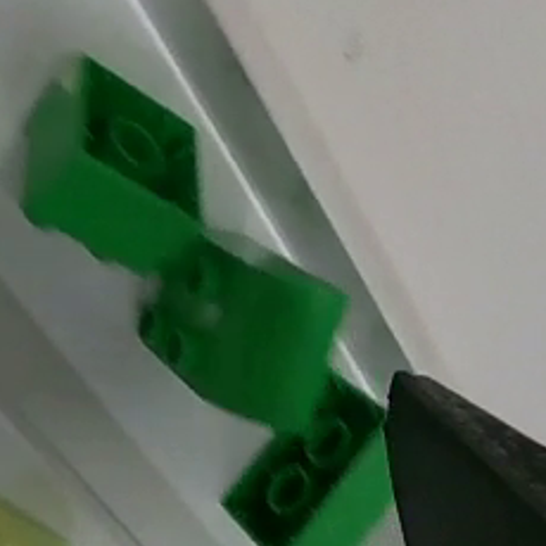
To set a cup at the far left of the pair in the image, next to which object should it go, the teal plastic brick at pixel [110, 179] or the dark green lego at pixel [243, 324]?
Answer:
the teal plastic brick
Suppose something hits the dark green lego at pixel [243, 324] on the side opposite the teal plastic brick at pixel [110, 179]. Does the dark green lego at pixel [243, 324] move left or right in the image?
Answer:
left
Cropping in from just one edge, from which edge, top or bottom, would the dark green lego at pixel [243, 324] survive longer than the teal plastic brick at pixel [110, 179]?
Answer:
top
